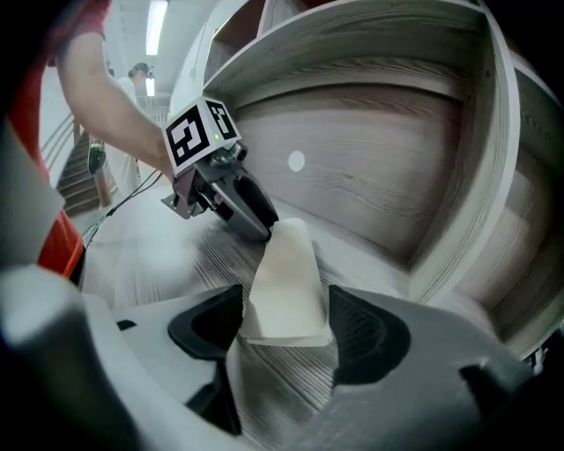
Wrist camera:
(1) what is distance of the spot at x=375, y=211 to the camera
Reply in plain English.
Solution: 21.3 cm or so.
(2) I want to know how far the spot at x=264, y=227 is from the camera. Reply in plain English.
Solution: It's roughly 18.0 cm from the lens.
(3) Tell which is farther away: the spot at x=275, y=149 or the spot at x=268, y=203. Reply in plain English.
Solution: The spot at x=275, y=149 is deeper.
(4) distance from camera to the spot at x=296, y=164? Reply in plain English.
Solution: The camera is 30.9 cm from the spot at x=296, y=164.
(5) From this vantage point, how far off is the spot at x=272, y=128? Reply in plain English.
Solution: Its depth is about 32.0 cm.
(6) How far from the camera would you say the spot at x=381, y=171 is? Reply in plain English.
Solution: About 18.9 cm.
(7) Calculate the distance from the spot at x=381, y=171 to the spot at x=264, y=227. Reply in plain English.
Solution: About 21.4 cm.
(8) Give me the direct distance from the spot at x=268, y=203 to the spot at x=296, y=164. Reply in plain English.
Solution: Best guess: 15.4 cm.
